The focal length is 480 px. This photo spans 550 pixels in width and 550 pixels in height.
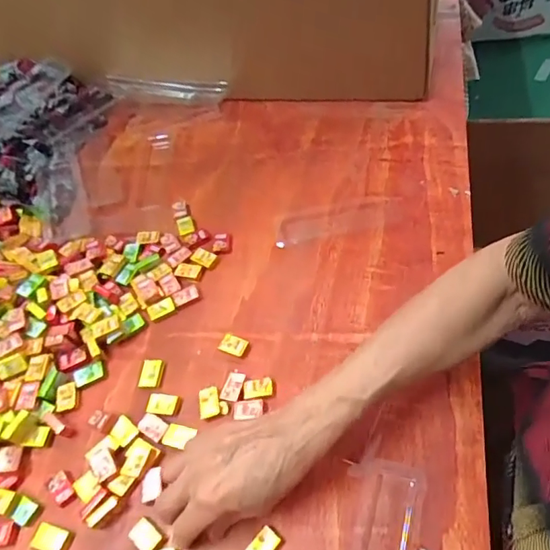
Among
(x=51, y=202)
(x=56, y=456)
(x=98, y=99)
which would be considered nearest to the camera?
(x=56, y=456)

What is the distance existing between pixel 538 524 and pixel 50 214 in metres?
0.584

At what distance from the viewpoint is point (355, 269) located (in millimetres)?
496

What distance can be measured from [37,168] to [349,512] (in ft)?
1.794

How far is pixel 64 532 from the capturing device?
0.410 meters

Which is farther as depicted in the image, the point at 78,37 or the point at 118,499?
the point at 78,37

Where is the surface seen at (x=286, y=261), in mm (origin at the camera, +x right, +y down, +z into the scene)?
(17, -13, 520)

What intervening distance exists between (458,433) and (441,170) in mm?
316

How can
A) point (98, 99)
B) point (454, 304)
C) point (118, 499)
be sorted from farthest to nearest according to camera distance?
point (98, 99) > point (118, 499) > point (454, 304)

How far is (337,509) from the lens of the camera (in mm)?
371

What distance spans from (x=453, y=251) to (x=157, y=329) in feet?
1.021

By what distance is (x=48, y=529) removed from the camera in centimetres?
41.4

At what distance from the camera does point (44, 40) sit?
0.664m

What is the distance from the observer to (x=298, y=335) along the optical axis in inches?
18.37

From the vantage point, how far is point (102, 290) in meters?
0.526

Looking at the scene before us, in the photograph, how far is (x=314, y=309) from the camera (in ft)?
1.567

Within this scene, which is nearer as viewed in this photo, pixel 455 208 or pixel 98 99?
pixel 455 208

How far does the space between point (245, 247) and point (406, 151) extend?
0.232 metres

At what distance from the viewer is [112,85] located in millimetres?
704

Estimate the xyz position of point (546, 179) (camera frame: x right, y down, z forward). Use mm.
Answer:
(606, -214, 978)

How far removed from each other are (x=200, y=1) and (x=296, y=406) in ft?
1.536

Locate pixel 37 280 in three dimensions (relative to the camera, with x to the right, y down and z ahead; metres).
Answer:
(-0.231, 0.007, 0.534)
